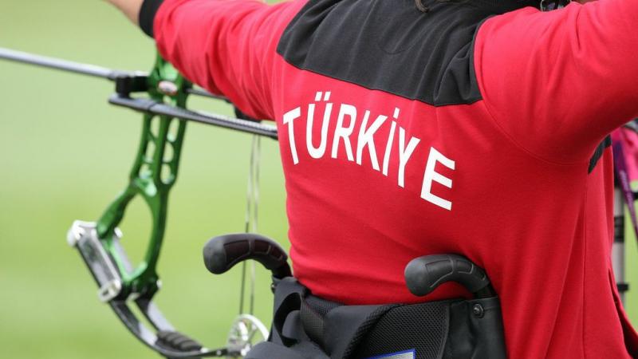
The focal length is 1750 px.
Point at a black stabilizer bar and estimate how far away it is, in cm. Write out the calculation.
Pixel: (194, 115)
Endpoints: (108, 99), (276, 132)
Apparent span = sqrt((276 - 108)^2 + (132 - 99)^2) = 171 px
Actual span: about 27.0 cm
Distance = focal length * actual span / apparent span = 1750 * 27.0 / 171 = 276.3 cm
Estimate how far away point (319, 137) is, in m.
1.922
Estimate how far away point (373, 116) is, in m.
1.850
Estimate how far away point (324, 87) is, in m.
1.921
